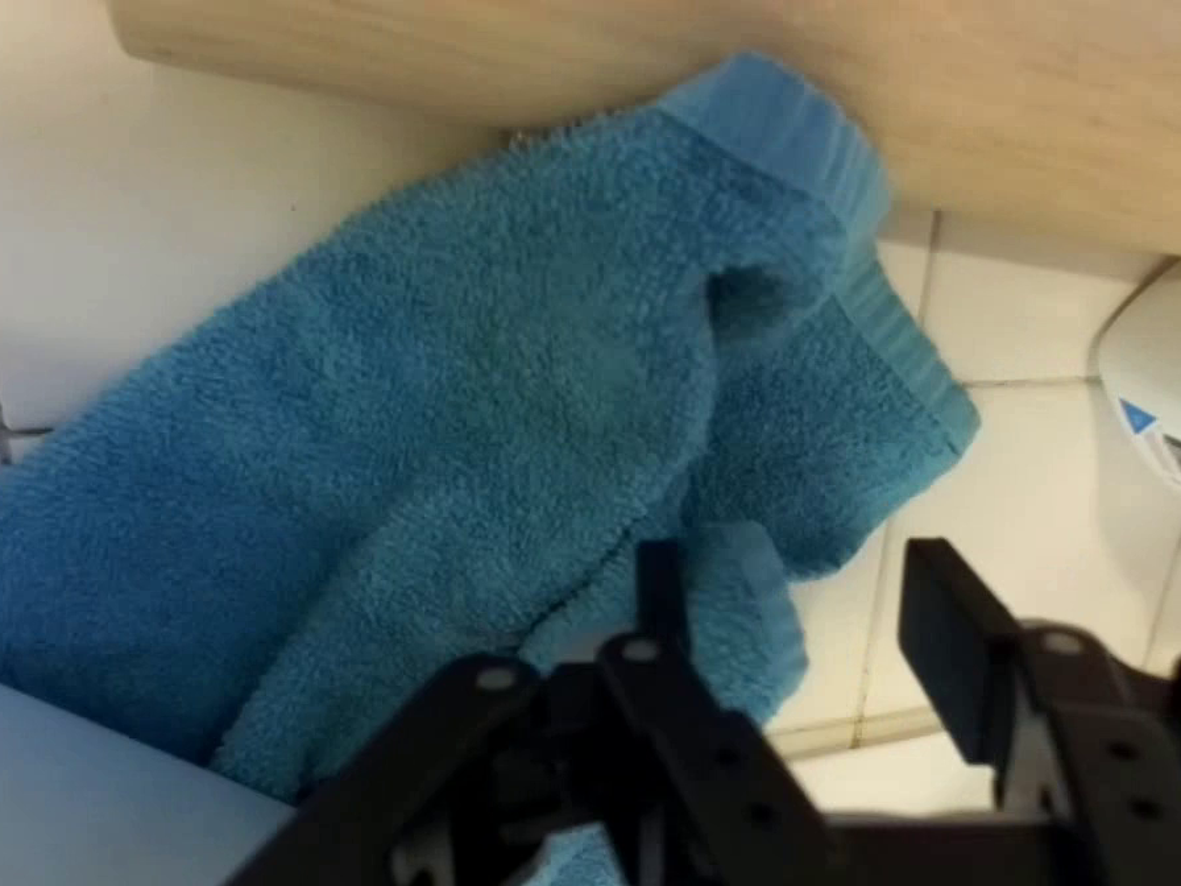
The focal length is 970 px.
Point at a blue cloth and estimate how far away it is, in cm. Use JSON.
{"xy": [593, 357], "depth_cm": 19.8}
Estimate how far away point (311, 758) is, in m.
0.240
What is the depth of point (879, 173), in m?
0.180
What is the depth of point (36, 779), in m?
0.191
